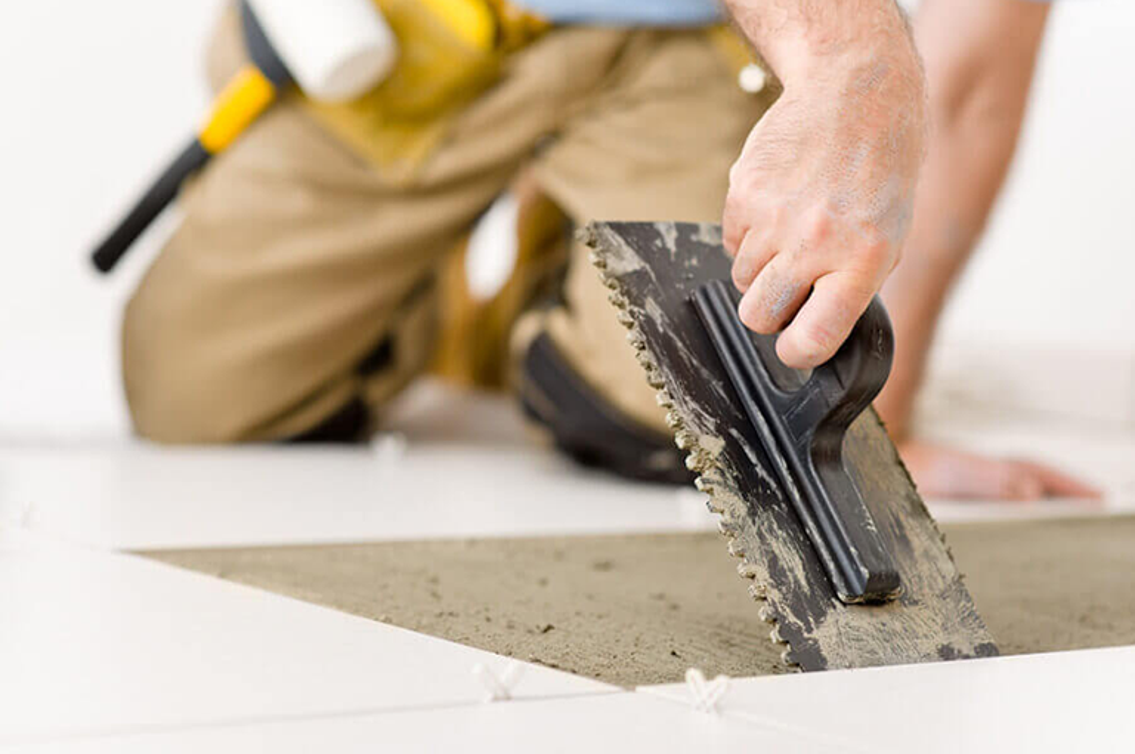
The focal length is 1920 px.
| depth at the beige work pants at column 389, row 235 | 159 cm |
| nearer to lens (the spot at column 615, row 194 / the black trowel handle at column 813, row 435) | the black trowel handle at column 813, row 435 |
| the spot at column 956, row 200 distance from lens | 154 cm |
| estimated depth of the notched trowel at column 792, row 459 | 89 cm |
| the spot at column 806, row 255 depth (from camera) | 85 cm |
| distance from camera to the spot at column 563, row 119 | 158 cm |
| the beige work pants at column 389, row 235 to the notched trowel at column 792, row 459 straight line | 76 cm |
